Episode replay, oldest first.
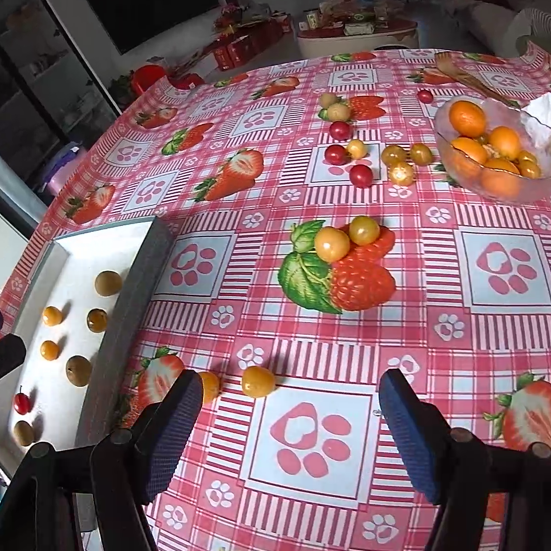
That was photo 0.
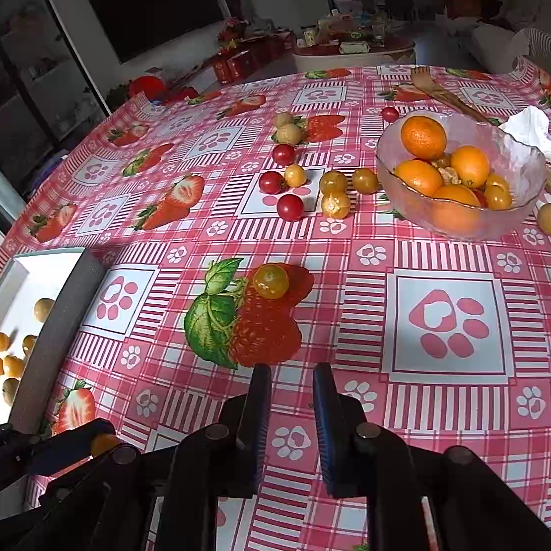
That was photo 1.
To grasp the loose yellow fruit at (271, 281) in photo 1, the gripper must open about 0.02 metres.
